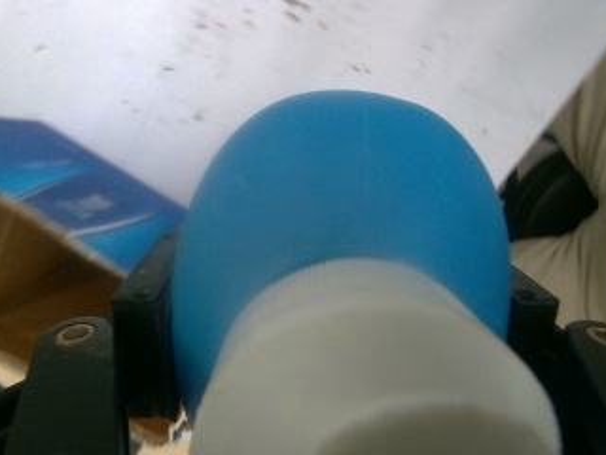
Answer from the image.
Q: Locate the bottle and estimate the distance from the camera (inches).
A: [345, 218], 3.3 inches
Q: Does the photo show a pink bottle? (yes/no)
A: No
